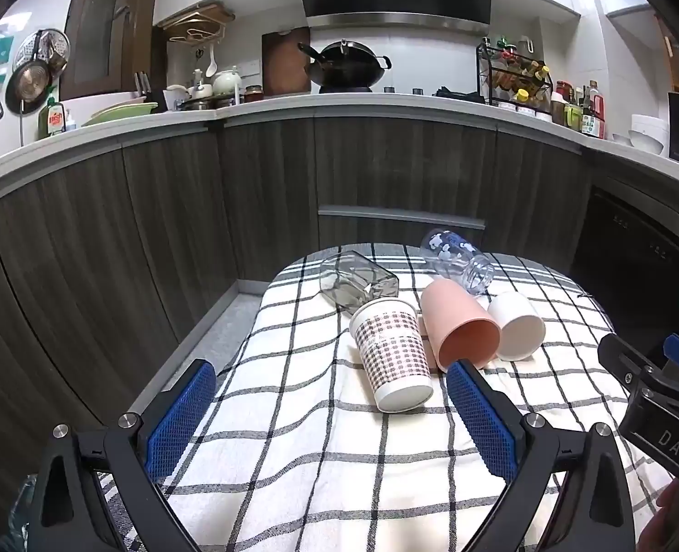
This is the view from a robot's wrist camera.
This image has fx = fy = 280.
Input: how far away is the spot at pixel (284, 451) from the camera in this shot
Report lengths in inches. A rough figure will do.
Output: 7 inches.
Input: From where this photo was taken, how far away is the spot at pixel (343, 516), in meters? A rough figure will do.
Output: 0.15 meters.
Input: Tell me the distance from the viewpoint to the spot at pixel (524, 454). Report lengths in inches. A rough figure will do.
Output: 2 inches.
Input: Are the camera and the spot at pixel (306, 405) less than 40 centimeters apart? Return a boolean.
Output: True
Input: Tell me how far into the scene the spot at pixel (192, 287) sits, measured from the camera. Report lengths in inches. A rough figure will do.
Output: 35 inches.
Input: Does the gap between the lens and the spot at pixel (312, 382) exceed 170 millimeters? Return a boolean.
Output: True
